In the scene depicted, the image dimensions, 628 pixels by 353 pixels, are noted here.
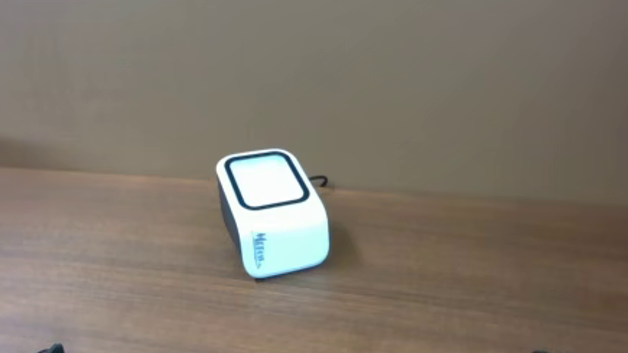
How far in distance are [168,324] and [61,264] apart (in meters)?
0.165

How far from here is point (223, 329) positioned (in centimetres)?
37.6

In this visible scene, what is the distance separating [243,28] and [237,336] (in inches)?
14.72

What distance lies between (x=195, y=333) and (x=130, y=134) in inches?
15.21

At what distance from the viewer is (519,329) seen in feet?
1.244

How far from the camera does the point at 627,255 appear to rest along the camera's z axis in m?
0.481

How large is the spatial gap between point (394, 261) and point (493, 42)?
26.9 centimetres

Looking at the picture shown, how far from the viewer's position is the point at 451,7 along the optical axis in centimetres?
52.8

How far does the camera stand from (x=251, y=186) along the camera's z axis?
1.525ft

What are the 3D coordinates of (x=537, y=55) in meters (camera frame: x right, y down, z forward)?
(0.246, -0.133, 0.532)

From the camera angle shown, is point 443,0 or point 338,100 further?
point 338,100

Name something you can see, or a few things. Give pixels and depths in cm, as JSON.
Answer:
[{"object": "white scanner", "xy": [270, 213], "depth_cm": 43.9}]

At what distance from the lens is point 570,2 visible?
0.507m

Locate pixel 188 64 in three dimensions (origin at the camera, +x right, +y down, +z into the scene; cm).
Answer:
(-16.3, -14.5, 60.8)

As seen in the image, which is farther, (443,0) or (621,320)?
(443,0)

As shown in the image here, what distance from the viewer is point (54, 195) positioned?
2.059ft

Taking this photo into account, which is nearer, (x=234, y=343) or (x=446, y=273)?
(x=234, y=343)

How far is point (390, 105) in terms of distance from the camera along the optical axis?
0.584m
